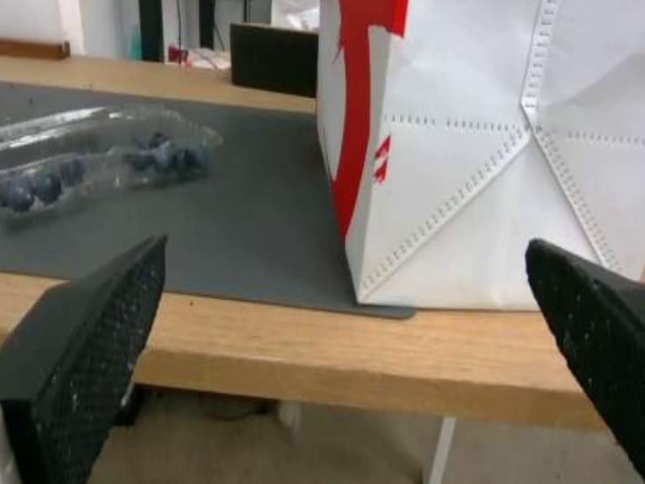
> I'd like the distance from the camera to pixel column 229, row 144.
I'd estimate 0.513 meters.
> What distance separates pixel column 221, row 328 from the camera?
Maybe 0.266 meters.
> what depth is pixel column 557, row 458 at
1.245 meters or so.
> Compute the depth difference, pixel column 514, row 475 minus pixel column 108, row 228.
Pixel column 514, row 475 is 0.846 meters farther back.
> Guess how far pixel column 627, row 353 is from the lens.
0.085 meters from the camera.
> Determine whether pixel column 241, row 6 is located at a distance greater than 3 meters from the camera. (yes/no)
no
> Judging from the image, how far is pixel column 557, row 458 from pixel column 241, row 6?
Roughly 1.776 meters in a straight line.
